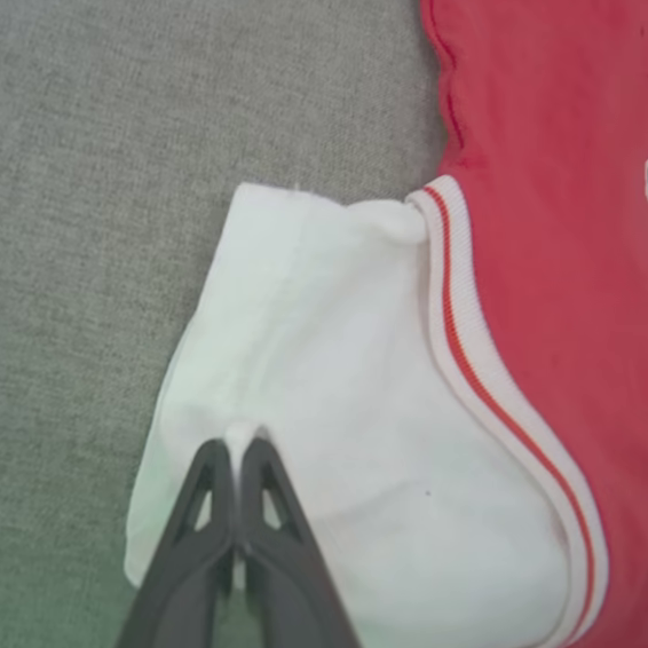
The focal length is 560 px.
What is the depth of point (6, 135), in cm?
13.2
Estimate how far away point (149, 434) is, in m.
0.13
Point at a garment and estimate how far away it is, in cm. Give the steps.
Position in the image: (301, 362)
Edges: (183, 338), (567, 578)
Span in the image = sqrt((567 - 183)^2 + (578 - 338)^2) = 453 px
Actual span ≈ 10.5 cm
Distance from the camera = focal length * actual span / span in the image = 560 * 10.5 / 453 = 13.0 cm
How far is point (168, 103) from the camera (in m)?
0.14
